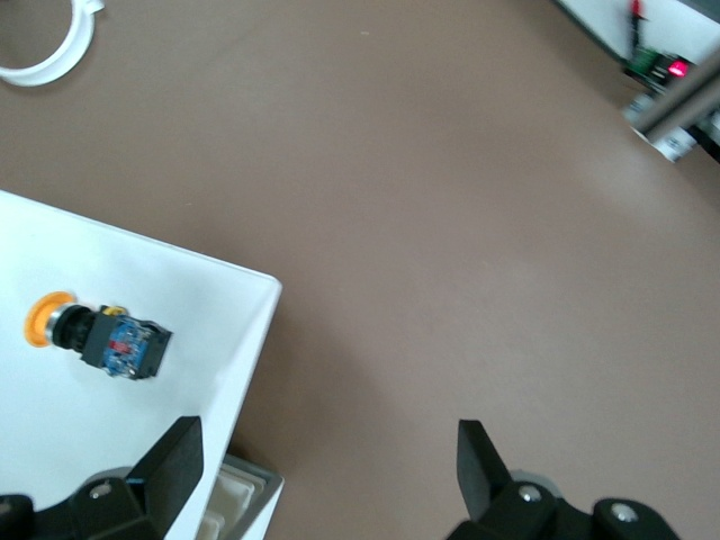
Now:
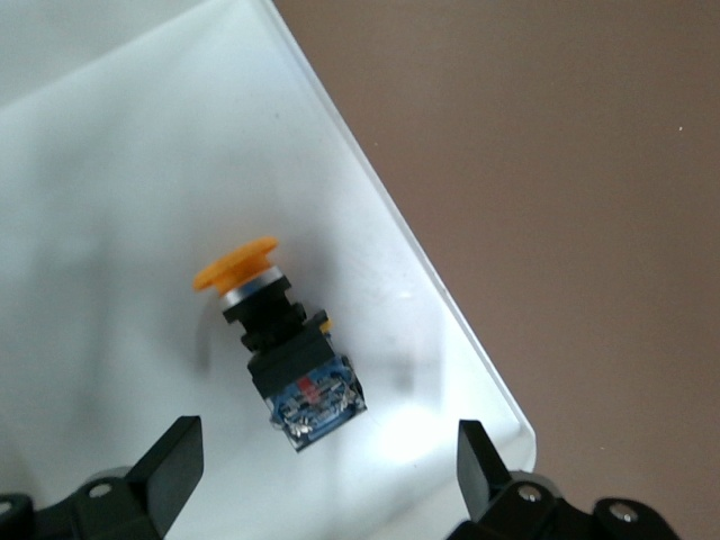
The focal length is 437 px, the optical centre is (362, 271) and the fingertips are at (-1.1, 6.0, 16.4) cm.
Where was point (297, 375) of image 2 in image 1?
[104, 343]
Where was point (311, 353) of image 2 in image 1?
[104, 328]
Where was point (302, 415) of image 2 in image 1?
[124, 361]
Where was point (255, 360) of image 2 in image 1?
[81, 353]
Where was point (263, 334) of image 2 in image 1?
[76, 337]
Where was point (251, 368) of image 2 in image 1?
[83, 358]
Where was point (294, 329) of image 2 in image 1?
[90, 323]
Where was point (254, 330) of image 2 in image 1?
[70, 339]
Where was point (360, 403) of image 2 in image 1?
[163, 332]
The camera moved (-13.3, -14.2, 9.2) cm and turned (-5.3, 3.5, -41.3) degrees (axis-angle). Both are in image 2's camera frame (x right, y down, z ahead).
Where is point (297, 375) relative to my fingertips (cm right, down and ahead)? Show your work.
Match in image 1: (104, 343)
Lens distortion: small
Corrected for the turn = (104, 343) rotated by (5.3, -3.5, 41.3) degrees = (98, 101)
Shift in y = 101 - 375 = -274 px
Pixels from centre = 101 - 271 = -170 px
Depth = (focal length * move down - pixels from centre * move ahead) / shift = (437 * (-14.2) - (-170) * 9.2) / (-274) = (-6205.4 - (-1564)) / (-274) = -4641.4 / (-274) = 16.9 cm
Right of the camera = (x - centre x) * depth / focal length = (297 - 362) * 16.9 / 437 = -2.5 cm
Down from the camera = (y - centre y) * depth / focal length = (375 - 271) * 16.9 / 437 = 4.0 cm
From the fingertips = (right, down, depth) - fingertips = (-2.5, 4.0, 16.9) - (-1.1, 6.0, 16.4) = (-1.4, -2.0, 0.5) cm
If I closed now, would that point be between the fingertips? no
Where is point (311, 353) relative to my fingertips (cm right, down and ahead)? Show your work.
Match in image 1: (104, 328)
Lens distortion: small
Corrected for the turn = (104, 328) rotated by (5.3, -3.5, 41.3) degrees = (108, 89)
Shift in y = 89 - 353 = -264 px
Pixels from centre = 89 - 271 = -182 px
Depth = (focal length * move down - pixels from centre * move ahead) / shift = (437 * (-14.2) - (-182) * 9.2) / (-264) = (-6205.4 - (-1674.4)) / (-264) = -4531 / (-264) = 17.2 cm
Right of the camera = (x - centre x) * depth / focal length = (311 - 362) * 17.2 / 437 = -2.0 cm
Down from the camera = (y - centre y) * depth / focal length = (353 - 271) * 17.2 / 437 = 3.2 cm
From the fingertips = (right, down, depth) - fingertips = (-2.0, 3.2, 17.2) - (-1.1, 6.0, 16.4) = (-0.9, -2.8, 0.8) cm
If I closed now, would that point be between the fingertips? no
